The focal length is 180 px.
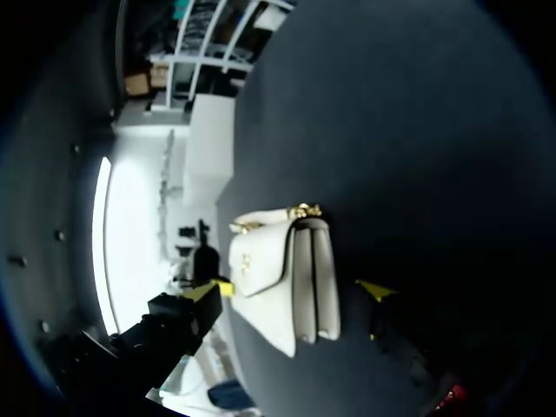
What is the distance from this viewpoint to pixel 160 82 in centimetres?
193.5

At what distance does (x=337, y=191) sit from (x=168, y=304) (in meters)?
0.162

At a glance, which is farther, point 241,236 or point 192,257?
point 192,257

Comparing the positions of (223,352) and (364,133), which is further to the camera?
(223,352)

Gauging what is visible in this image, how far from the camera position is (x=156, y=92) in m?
2.275

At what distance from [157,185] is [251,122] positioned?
281.5 centimetres

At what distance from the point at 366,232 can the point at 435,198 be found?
2.60 inches

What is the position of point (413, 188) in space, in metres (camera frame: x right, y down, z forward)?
(0.089, -0.019, 0.106)

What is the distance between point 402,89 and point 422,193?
0.281 ft

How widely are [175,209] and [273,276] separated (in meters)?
2.939

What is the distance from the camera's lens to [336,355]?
160 mm

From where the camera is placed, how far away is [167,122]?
8.161ft

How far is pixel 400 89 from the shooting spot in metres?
0.101

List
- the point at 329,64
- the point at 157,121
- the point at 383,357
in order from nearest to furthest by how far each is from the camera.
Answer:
the point at 383,357 < the point at 329,64 < the point at 157,121

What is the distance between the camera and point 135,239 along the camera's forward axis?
2045mm

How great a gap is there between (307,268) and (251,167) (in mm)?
276

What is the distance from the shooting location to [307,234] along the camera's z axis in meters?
0.167

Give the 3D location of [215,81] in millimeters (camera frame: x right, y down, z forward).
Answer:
(-765, -1447, 1488)

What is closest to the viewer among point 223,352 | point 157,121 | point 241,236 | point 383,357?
point 383,357

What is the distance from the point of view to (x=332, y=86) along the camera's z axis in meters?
0.168

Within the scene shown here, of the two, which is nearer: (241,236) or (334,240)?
(334,240)

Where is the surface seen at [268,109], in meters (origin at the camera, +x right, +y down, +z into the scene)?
(-0.034, -0.201, 0.309)

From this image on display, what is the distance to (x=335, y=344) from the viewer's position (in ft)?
0.537
